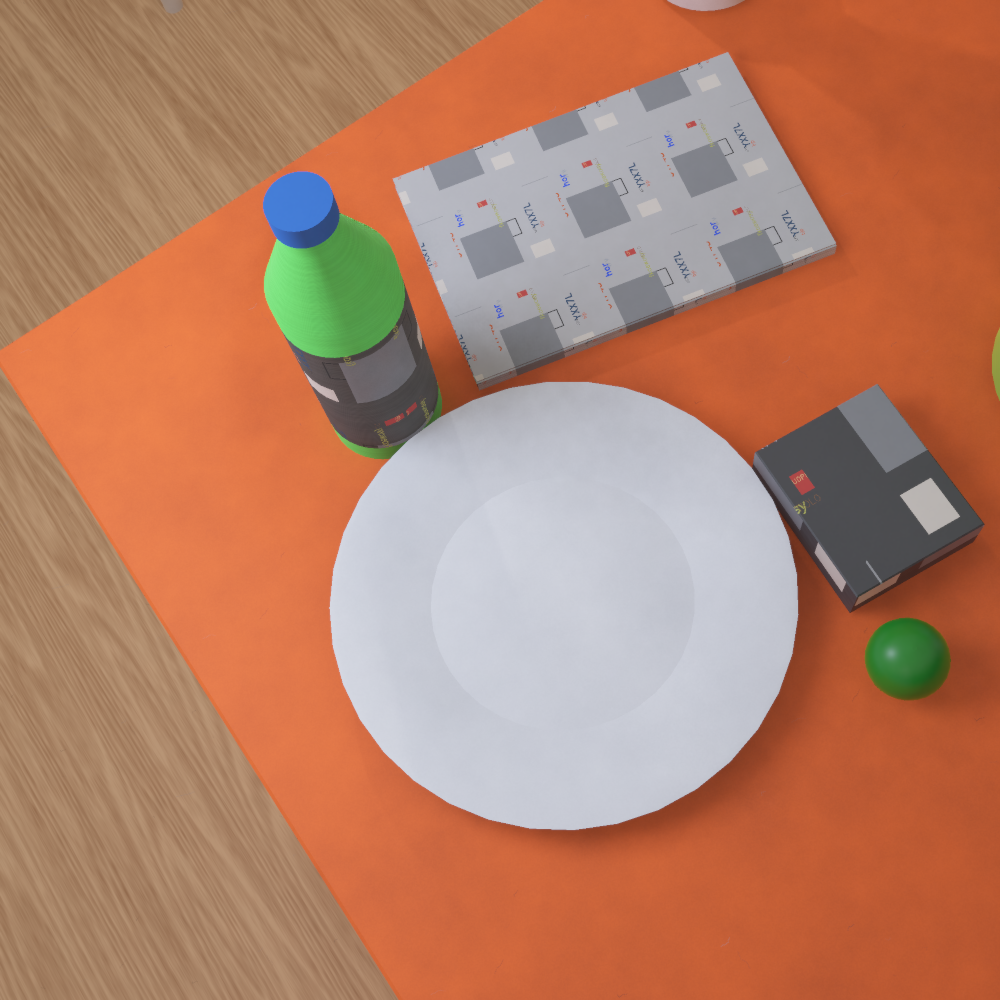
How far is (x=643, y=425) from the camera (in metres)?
0.712

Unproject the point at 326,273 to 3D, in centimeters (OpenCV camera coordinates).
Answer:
(-7.6, -9.9, 58.4)

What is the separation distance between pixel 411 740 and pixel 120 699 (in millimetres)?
1008

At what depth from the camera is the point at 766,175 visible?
0.766 m

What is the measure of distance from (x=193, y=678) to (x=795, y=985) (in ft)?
3.555

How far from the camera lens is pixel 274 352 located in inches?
30.27

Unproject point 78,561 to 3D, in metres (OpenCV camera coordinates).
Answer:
(-0.520, 0.076, 1.650)

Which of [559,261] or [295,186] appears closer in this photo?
[295,186]

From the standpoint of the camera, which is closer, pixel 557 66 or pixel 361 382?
pixel 361 382

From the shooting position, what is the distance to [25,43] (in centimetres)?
196.7

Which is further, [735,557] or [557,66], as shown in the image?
[557,66]

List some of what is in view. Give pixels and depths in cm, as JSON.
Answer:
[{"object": "ball", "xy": [907, 659], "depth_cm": 62.6}, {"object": "box", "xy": [865, 497], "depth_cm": 67.0}]

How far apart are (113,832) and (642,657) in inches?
40.61

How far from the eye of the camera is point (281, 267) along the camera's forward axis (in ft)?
1.936

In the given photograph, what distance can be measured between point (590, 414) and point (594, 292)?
0.255 ft

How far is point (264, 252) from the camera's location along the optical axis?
0.795 meters

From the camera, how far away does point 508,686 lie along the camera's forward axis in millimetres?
678

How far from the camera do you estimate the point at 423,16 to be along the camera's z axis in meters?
1.906
